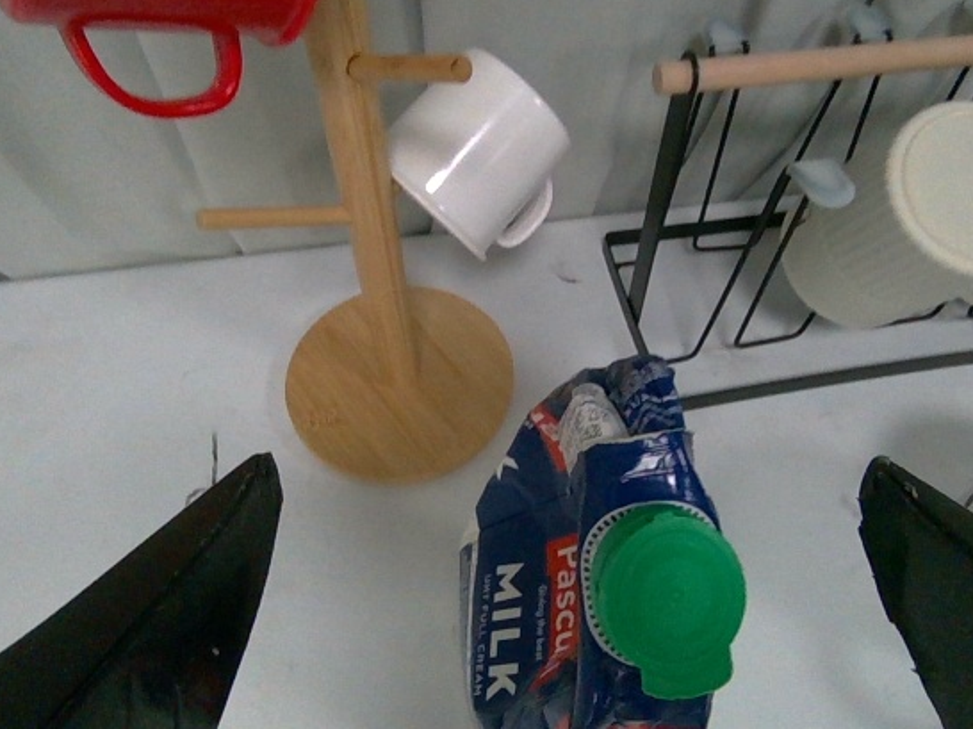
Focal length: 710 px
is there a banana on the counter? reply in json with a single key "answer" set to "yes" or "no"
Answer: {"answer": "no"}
Give the horizontal offset in the image from the fingertips to the green cap at (665,601).
Answer: 2.4 centimetres to the right
In the gripper frame, how far must I translate up or down so I'm aligned with the green cap at (665,601)?
Answer: 4.5 centimetres down
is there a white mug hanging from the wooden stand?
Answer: yes, a white mug hangs there
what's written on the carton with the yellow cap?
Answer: the cap is green, and it says milk
